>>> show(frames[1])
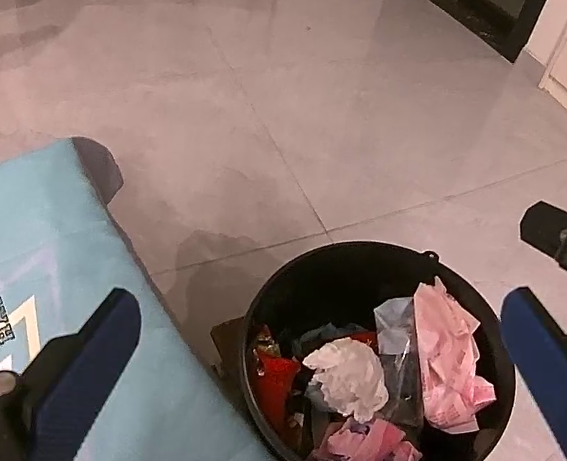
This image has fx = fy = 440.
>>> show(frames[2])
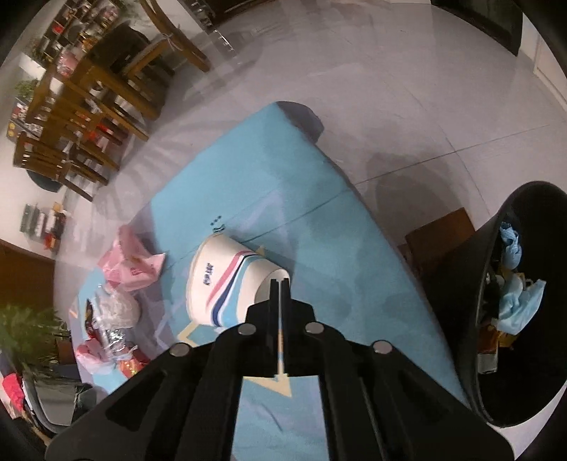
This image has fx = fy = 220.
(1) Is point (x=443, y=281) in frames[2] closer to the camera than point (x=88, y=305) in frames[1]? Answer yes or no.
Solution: yes
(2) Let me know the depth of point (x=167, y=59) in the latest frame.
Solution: 141.7 cm
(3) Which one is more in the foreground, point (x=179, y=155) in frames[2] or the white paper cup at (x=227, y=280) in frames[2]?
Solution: the white paper cup at (x=227, y=280) in frames[2]
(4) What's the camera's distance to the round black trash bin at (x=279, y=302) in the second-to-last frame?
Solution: 37.2 cm
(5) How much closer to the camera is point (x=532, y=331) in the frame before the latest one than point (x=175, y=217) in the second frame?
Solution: 17.9 cm
